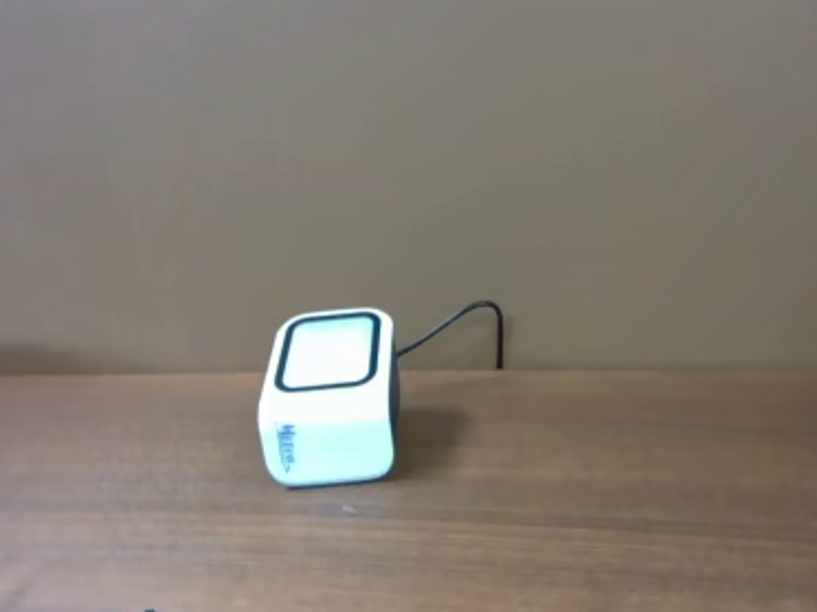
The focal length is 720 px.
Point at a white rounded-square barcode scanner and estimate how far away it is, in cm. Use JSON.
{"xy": [330, 398], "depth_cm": 48.1}
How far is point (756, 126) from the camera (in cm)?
52.4
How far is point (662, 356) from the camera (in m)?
0.623
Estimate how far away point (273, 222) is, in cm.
62.8
